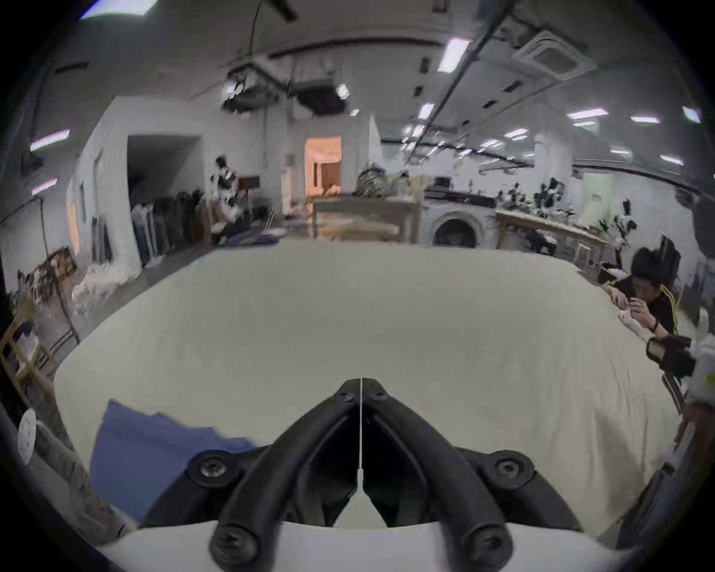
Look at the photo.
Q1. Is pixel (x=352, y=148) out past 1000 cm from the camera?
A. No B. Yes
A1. A. No

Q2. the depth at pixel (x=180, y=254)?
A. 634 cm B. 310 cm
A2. B. 310 cm

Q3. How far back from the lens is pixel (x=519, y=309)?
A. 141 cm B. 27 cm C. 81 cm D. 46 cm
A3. D. 46 cm

